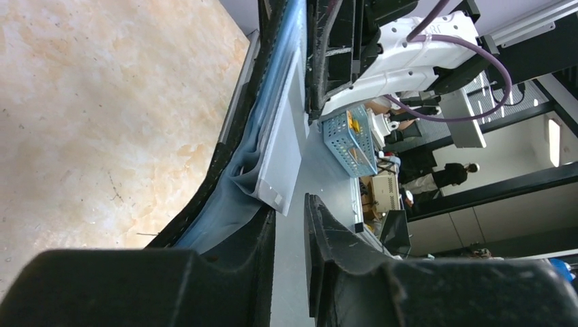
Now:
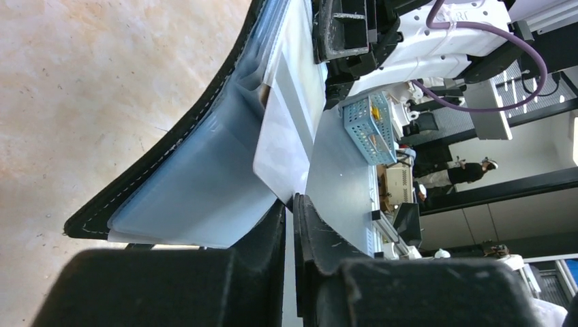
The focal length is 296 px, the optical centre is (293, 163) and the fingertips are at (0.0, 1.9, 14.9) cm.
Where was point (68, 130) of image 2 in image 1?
[31, 169]
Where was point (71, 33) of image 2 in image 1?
[34, 71]
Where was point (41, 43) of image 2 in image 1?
[2, 84]
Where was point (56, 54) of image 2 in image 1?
[18, 93]
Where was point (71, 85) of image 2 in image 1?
[34, 123]
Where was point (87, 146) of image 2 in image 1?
[51, 184]
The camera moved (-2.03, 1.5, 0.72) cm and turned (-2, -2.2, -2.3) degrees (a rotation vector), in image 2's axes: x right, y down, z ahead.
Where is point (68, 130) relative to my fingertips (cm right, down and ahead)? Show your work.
Match in image 1: (31, 169)
Lens distortion: small
Corrected for the turn = (31, 169) rotated by (2, 2.2, 2.3) degrees = (51, 149)
Shift in y = 149 - 130 = 19 px
Pixels from centre = 149 - 163 = -14 px
Depth = (focal length * move down - pixels from centre * move ahead) / shift = (296 * 1.5 - (-14) * 0.72) / 19 = (444 - (-10.08)) / 19 = 454.08 / 19 = 23.9 cm
Right of the camera ~ -18.5 cm
Down from the camera ~ -2.7 cm
Offset = (right, down, depth) - fingertips = (-18.5, -2.7, 23.9) - (0.0, 1.9, 14.9) = (-18.5, -4.6, 9.0) cm
Between the fingers? no
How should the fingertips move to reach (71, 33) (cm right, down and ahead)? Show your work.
Match in image 1: (34, 71)
Lens distortion: small
Corrected for the turn = (34, 71) rotated by (2, 2.2, 2.3) degrees = (54, 53)
Shift in y = 53 - 33 = 20 px
Pixels from centre = 53 - 163 = -110 px
Depth = (focal length * move down - pixels from centre * move ahead) / shift = (296 * 1.5 - (-110) * 0.72) / 20 = (444 - (-79.2)) / 20 = 523.2 / 20 = 26.2 cm
Right of the camera ~ -20.1 cm
Down from the camera ~ -11.7 cm
Offset = (right, down, depth) - fingertips = (-20.1, -11.7, 26.2) - (0.0, 1.9, 14.9) = (-20.1, -13.6, 11.3) cm
Between the fingers? no
